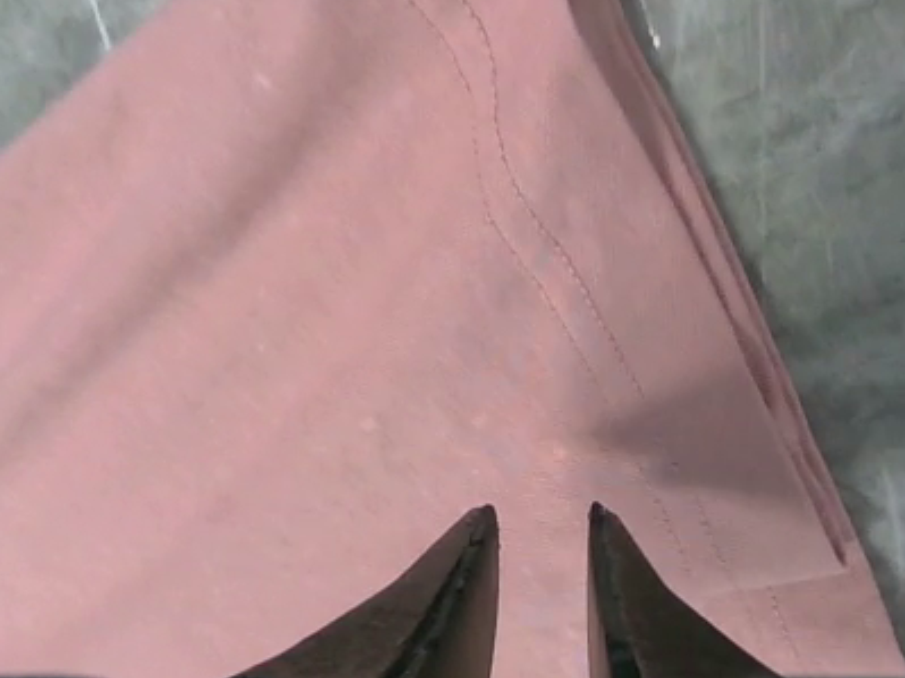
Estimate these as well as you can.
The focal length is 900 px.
left/right distance from the fingertips to the wrinkled pink cloth near 359,261
Use cm. Positive means right. -3.6
Would a 10 cm advance of the TCP along its approach vector fall short of the wrinkled pink cloth near 359,261? True or false? false
